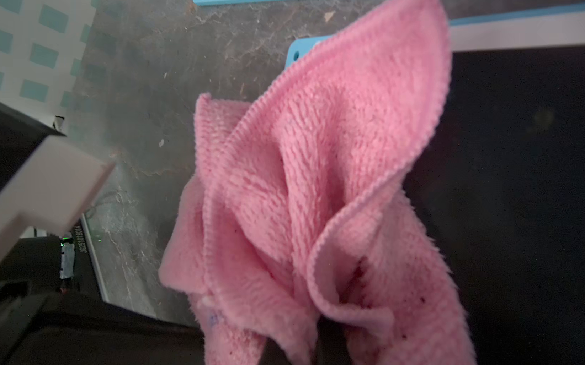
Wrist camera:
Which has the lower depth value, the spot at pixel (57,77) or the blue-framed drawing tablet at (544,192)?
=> the blue-framed drawing tablet at (544,192)
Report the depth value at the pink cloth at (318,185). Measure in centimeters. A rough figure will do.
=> 7 centimeters
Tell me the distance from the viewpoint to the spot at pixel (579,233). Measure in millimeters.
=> 61 millimeters
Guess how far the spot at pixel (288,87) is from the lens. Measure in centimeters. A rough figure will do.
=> 7 centimeters
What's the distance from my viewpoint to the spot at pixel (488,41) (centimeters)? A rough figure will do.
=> 8 centimeters
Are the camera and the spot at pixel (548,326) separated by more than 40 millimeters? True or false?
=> true
